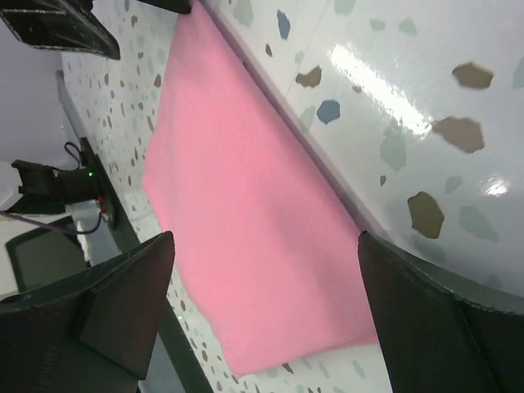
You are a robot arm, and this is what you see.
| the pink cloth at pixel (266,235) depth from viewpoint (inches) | 8 |
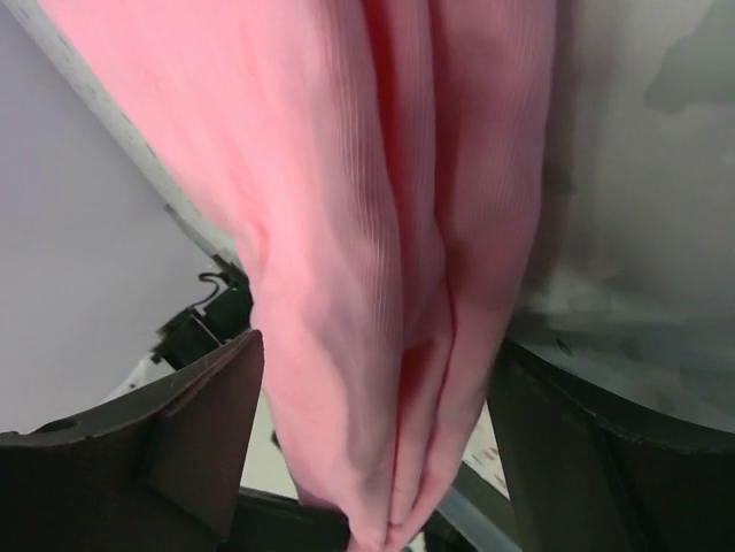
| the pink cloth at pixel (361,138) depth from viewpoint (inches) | 3 |
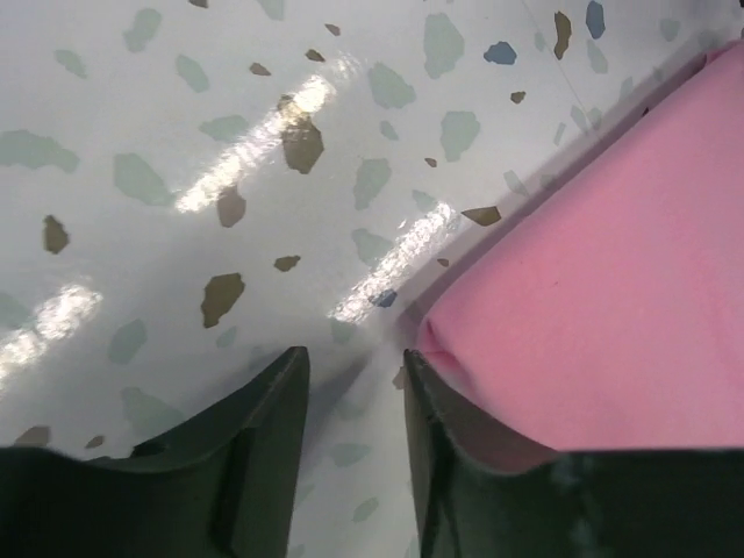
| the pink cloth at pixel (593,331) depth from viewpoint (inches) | 7 |
